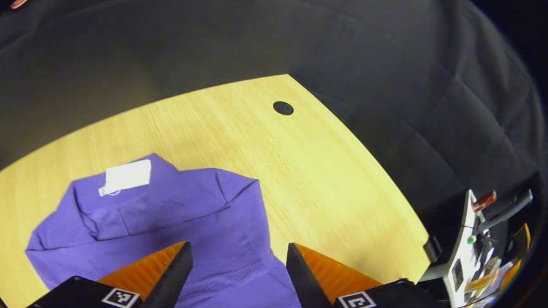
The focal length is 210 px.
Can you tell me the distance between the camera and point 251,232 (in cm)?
30.2

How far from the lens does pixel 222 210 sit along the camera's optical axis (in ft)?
1.035

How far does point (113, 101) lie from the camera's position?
0.315 meters

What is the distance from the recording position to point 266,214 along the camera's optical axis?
1.133 ft

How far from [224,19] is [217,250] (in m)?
0.447

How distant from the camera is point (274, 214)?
13.83 inches

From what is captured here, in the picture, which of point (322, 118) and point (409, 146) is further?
point (409, 146)

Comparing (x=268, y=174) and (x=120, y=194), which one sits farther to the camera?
(x=268, y=174)

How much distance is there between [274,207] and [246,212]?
0.057 metres

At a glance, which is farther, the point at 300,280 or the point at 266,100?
the point at 266,100

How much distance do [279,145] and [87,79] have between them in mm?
417

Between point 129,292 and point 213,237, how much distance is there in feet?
0.801

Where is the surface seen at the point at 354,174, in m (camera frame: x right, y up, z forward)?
(0.197, -0.052, 0.474)

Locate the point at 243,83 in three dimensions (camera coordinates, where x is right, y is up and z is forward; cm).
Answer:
(-8.0, 22.7, 54.6)

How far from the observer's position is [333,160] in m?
0.472

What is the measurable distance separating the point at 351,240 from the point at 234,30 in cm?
52.3

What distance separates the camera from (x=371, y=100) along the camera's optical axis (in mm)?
620

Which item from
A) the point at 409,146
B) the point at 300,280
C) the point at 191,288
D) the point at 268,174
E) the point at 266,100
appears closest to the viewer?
the point at 300,280

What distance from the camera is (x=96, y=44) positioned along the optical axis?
0.182 m

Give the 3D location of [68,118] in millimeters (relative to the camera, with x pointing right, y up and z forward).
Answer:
(-407, 96, 255)

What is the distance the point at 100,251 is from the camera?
0.203 metres

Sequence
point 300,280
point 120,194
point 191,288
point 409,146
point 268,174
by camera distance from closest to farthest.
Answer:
point 300,280 < point 191,288 < point 120,194 < point 268,174 < point 409,146

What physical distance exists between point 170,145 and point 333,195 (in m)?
0.355
